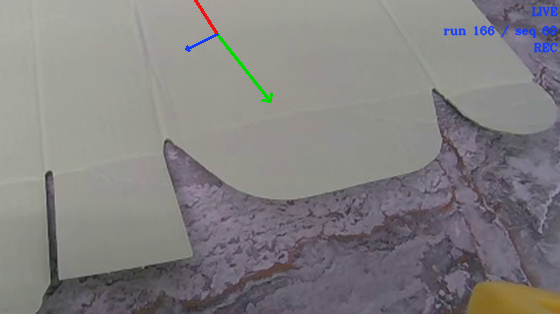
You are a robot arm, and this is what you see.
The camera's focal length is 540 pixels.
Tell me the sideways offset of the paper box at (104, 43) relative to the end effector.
Measured sideways from the fingers, the position of the paper box at (104, 43) is 0.038 m to the left.
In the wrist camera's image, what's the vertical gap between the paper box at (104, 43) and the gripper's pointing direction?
The TCP, moving up or down in the tool frame to center on the paper box at (104, 43), needs to go 0.007 m up.
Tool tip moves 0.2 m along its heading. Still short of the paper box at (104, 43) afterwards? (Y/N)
N
